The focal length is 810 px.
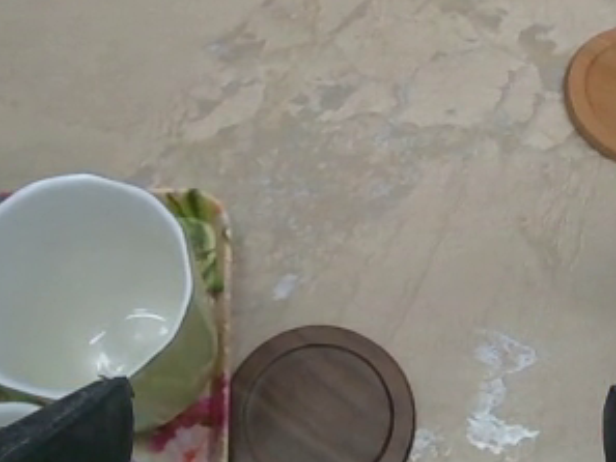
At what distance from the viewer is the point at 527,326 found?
389mm

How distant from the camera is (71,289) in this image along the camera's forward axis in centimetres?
34.4

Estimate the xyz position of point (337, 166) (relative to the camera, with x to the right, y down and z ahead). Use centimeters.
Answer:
(1.6, -3.4, 43.4)

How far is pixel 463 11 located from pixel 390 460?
26.1 cm

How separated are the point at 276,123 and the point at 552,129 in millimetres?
150

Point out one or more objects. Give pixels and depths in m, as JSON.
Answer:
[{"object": "cups", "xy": [77, 284], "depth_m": 0.347}]

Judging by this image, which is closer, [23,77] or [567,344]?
[567,344]

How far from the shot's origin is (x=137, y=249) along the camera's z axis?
1.077 feet

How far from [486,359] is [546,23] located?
0.205 meters

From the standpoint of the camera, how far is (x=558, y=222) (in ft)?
1.345

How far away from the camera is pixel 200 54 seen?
0.470 m

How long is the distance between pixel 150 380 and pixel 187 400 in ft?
0.214

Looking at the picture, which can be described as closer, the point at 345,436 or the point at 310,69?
the point at 345,436

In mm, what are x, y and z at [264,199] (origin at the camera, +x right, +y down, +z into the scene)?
(-22, -16, 429)

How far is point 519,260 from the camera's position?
1.324 feet

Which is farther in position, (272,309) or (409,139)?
(409,139)

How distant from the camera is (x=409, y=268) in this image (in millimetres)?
406

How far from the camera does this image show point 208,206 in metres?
0.414
